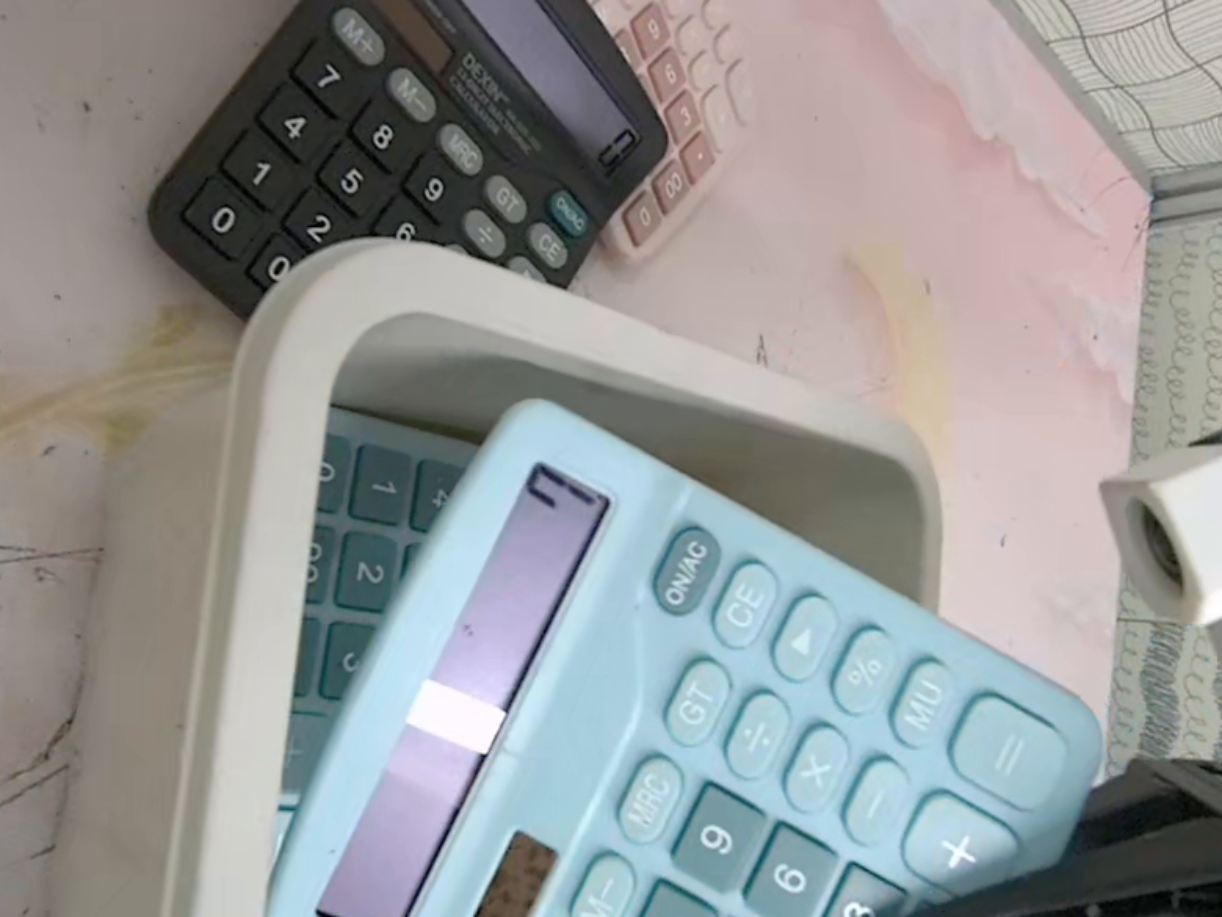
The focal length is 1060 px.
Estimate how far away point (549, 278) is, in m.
0.374
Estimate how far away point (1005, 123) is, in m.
0.670
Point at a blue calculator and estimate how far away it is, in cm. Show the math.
Location: (666, 756)
Edge pixels: (367, 658), (885, 916)
Apparent size = sqrt((885 - 367)^2 + (916 - 658)^2) = 579 px
True size ≈ 11.7 cm
Depth = focal length * true size / apparent size = 1060 * 11.7 / 579 = 21.4 cm
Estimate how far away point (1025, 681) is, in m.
0.222
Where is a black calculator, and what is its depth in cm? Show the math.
Location: (437, 108)
Edge pixels: (280, 31), (577, 265)
Apparent size = sqrt((577 - 280)^2 + (265 - 31)^2) = 378 px
True size ≈ 11.6 cm
Depth = focal length * true size / apparent size = 1060 * 11.6 / 378 = 32.5 cm
